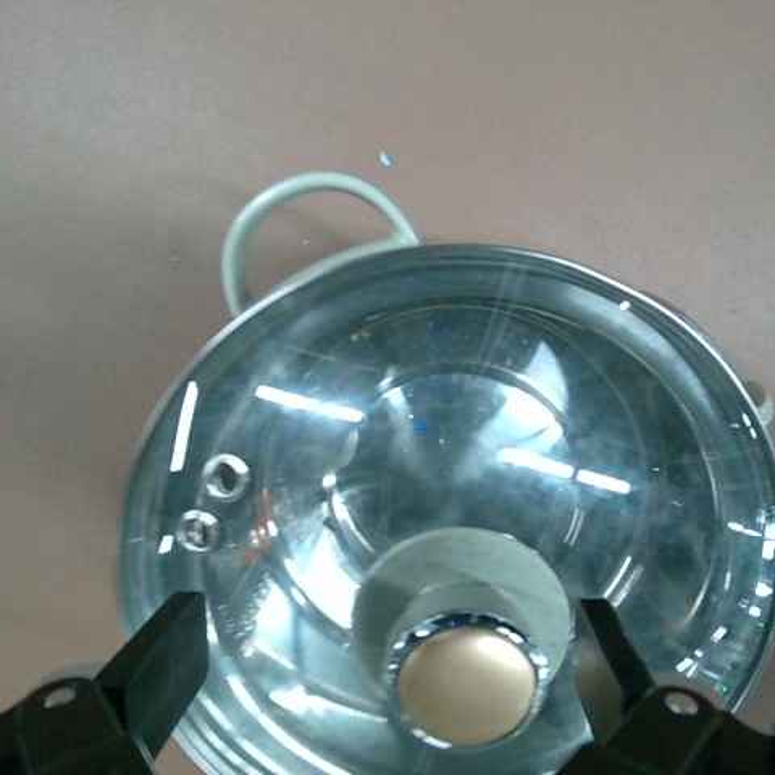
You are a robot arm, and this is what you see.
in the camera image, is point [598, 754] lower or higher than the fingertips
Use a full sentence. In the camera image, point [598, 754] appears lower than the fingertips.
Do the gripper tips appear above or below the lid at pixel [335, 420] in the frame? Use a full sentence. The gripper tips appear below the lid at pixel [335, 420] in the frame.
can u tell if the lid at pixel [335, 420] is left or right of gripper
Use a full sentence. Aligning the TCP with the lid at pixel [335, 420] requires a shift to the left.
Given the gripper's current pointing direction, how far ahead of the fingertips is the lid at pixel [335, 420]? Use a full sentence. Counting only the direction the gripper points, the lid at pixel [335, 420] is ahead of the jaw tips by 0.070 m.
